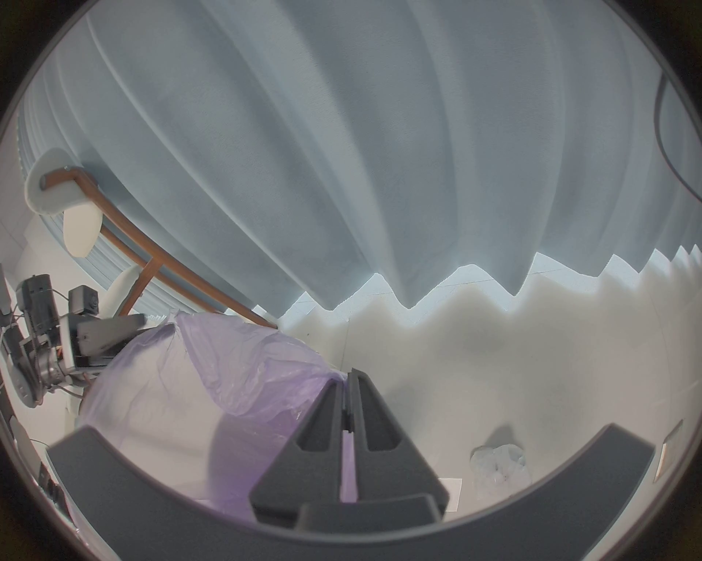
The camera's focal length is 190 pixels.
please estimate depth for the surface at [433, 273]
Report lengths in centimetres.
37

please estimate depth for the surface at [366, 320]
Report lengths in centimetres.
54

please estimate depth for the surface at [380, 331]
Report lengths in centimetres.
49

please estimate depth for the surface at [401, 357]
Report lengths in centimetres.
41

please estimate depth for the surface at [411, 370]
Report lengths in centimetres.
38

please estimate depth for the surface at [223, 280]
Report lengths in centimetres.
43

